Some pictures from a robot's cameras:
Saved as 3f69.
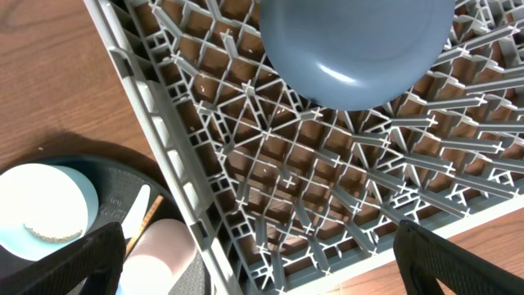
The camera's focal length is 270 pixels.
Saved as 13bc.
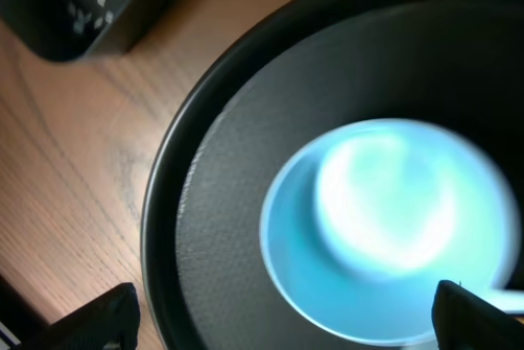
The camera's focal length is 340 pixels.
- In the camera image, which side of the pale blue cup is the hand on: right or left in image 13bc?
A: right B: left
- B
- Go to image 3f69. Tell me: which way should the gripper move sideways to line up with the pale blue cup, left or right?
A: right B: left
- B
